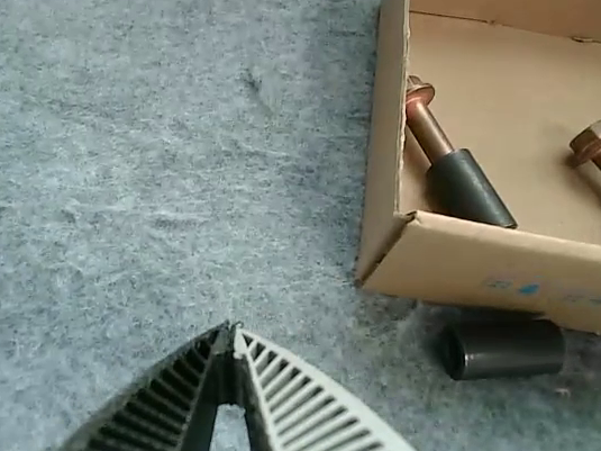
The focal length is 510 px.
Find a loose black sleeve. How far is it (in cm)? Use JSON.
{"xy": [503, 346], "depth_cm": 16.1}
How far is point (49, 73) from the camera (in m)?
0.213
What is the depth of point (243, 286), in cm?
18.0
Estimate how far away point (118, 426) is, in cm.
9.3
